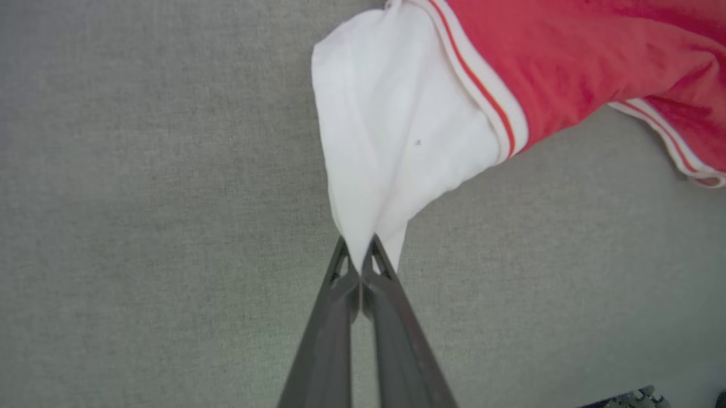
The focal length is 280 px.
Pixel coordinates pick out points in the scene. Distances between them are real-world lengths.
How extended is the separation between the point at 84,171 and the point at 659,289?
37.1 cm

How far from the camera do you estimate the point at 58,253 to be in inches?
5.40

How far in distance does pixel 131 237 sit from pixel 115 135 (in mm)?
53

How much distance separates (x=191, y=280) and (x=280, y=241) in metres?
0.051

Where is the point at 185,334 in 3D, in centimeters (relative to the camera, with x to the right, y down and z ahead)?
(-9.6, 7.5, 14.9)

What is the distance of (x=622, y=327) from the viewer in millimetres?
191

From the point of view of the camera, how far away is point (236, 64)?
145 mm

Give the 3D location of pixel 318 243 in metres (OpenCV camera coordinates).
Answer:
(-0.024, 0.026, 0.153)

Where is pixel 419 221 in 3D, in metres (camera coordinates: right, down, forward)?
(0.033, 0.014, 0.159)

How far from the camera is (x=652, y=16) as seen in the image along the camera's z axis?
0.171 metres

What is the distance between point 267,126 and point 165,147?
5.3cm

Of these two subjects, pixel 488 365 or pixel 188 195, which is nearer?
pixel 188 195

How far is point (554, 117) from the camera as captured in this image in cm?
14.7

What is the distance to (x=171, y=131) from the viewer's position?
0.464ft

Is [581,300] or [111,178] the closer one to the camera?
[111,178]

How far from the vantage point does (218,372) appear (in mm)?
154

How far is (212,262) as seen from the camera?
14.7cm

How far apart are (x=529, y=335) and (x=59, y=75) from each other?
31.2cm

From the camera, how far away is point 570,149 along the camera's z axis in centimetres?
16.7

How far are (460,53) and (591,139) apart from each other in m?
0.105
